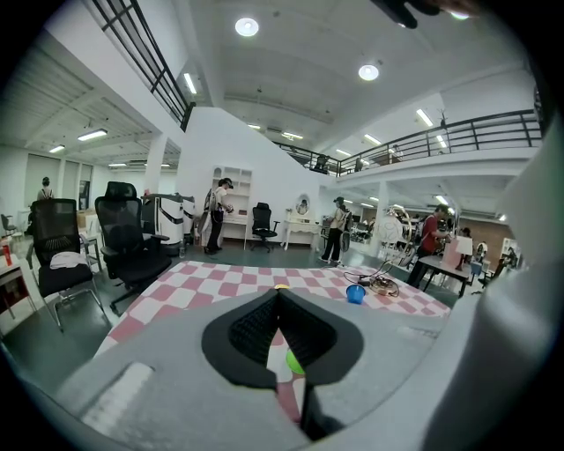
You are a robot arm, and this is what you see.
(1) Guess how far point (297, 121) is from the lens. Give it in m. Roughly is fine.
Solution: 6.2 meters or so.
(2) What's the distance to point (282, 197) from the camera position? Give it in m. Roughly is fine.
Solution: I'd say 3.6 meters.
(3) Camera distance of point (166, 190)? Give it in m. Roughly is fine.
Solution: 4.5 meters.
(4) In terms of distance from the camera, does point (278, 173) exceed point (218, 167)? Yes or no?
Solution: Yes.
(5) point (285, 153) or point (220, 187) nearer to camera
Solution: The nearer one is point (220, 187).
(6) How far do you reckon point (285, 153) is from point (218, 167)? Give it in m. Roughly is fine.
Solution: They're about 1.8 meters apart.
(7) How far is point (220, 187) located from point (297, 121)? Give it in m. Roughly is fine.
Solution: Straight line: 6.4 meters.
